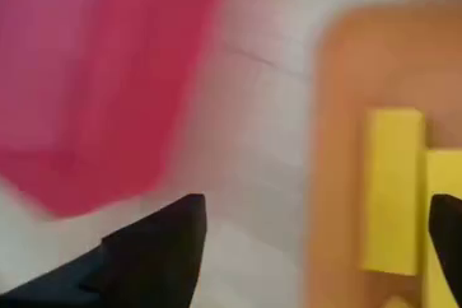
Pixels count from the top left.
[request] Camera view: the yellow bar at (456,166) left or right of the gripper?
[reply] Right
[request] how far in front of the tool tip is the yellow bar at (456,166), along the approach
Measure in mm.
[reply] 61 millimeters
